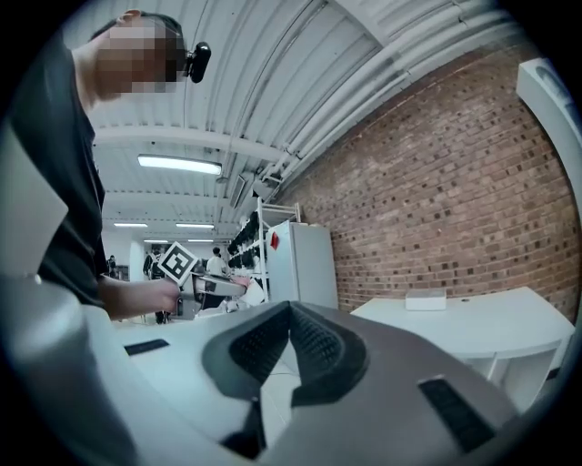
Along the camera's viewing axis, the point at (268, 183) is 2.44 m out.
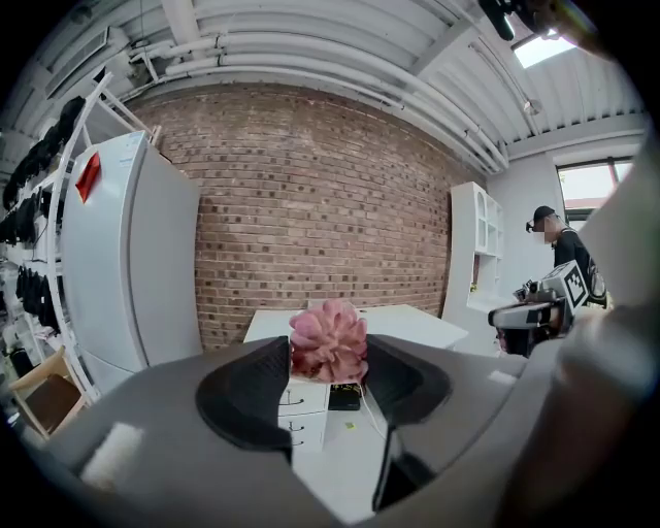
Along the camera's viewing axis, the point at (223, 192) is 0.83 m out.
